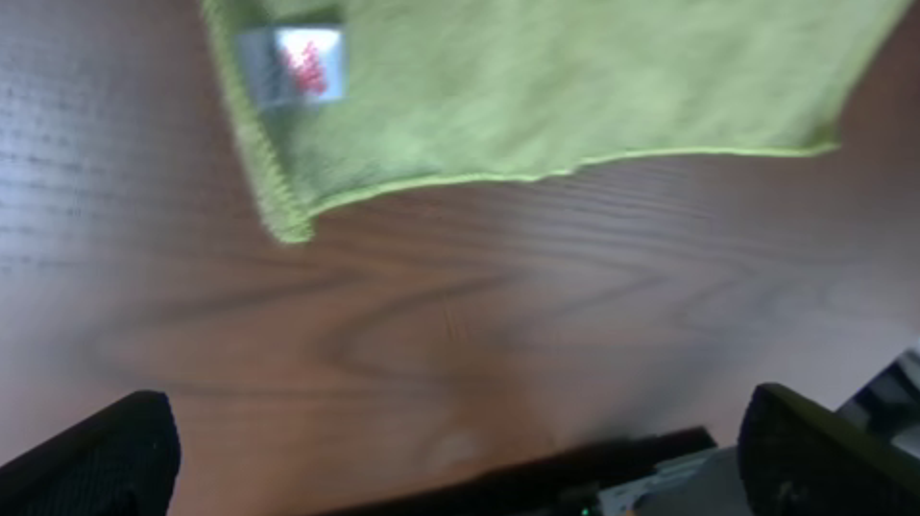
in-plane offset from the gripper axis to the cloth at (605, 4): right 53 mm; up 39 mm
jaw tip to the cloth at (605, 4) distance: 157 mm
